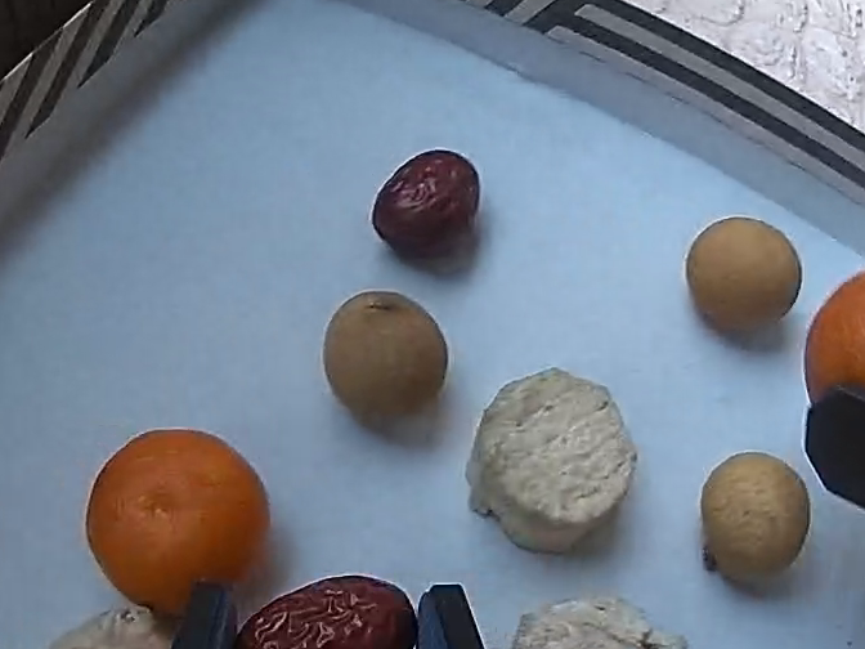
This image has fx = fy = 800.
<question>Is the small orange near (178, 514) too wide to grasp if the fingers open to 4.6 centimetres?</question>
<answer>No</answer>
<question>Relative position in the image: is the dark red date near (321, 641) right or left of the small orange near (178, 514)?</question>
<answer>right</answer>
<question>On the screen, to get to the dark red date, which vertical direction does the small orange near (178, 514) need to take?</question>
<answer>down</answer>
